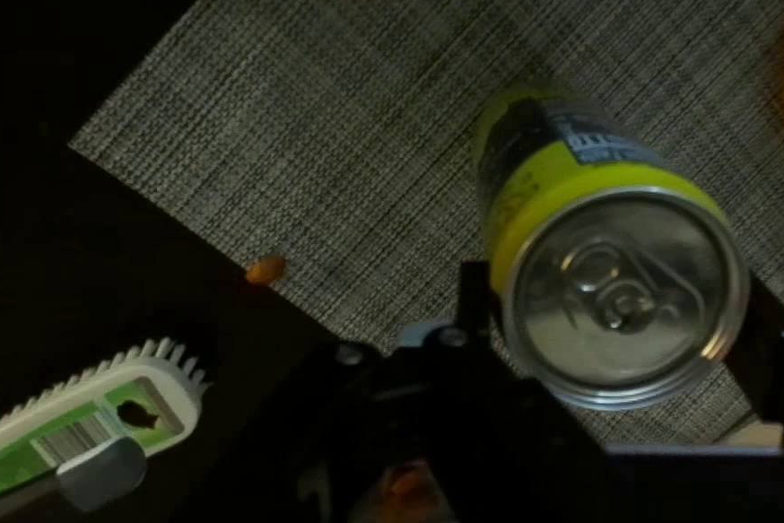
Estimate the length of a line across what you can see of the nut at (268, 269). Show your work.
True size ≈ 1.9 cm
Edges: (249, 283), (286, 258)
Size in the image = √((286 − 249)² + (283 − 258)²) = 45 px
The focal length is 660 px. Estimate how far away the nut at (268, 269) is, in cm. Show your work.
Distance from the camera = focal length × true size ÷ size in the image = 660 × 1.9 ÷ 45 = 27.9 cm
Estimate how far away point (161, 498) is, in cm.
30.6
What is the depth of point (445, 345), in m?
0.120
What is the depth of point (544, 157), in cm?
16.9
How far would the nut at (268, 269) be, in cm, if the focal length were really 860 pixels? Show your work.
Distance from the camera = focal length × true size ÷ size in the image = 860 × 1.9 ÷ 45 = 36.3 cm
